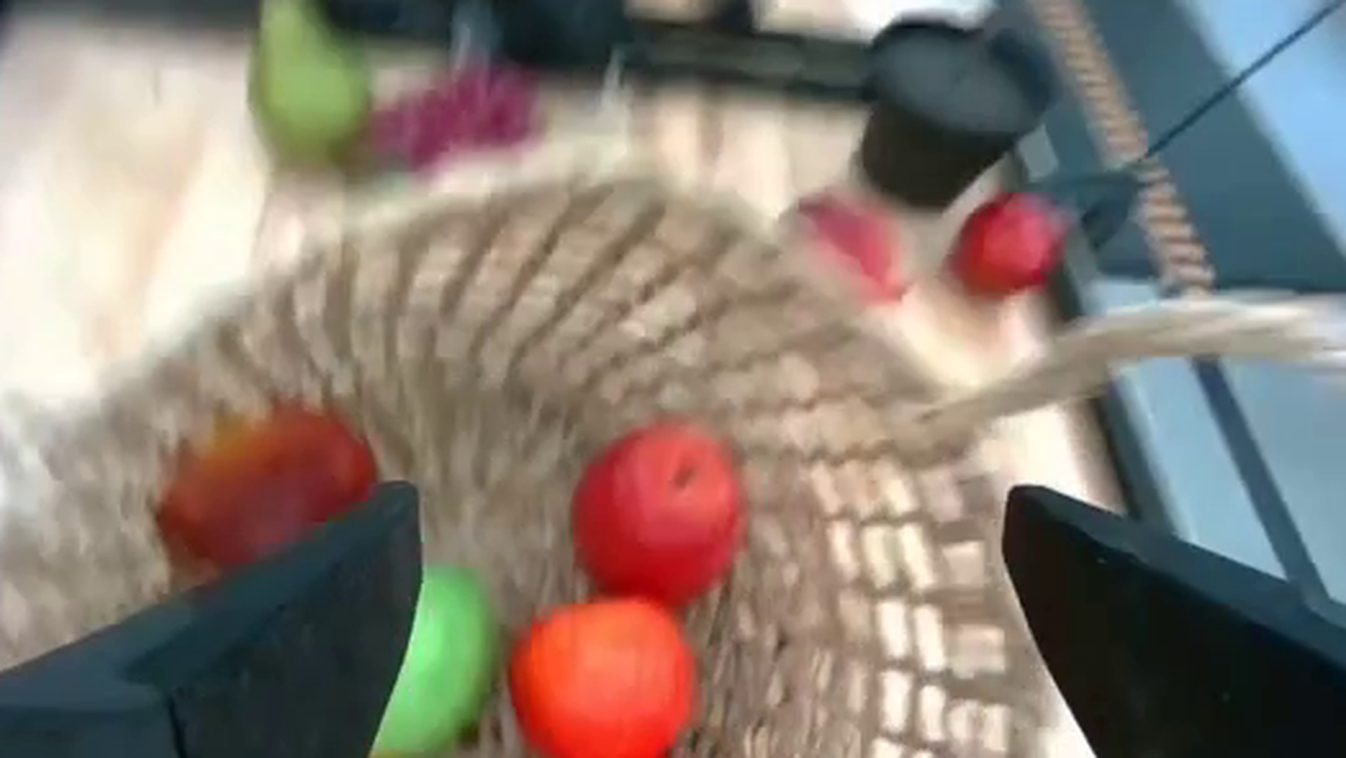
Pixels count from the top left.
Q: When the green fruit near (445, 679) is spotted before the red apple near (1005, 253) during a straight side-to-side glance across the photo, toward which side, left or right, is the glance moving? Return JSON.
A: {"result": "right"}
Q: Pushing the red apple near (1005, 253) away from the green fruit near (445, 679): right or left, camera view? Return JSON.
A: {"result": "right"}
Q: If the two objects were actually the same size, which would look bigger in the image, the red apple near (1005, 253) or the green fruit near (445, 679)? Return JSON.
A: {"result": "the green fruit"}
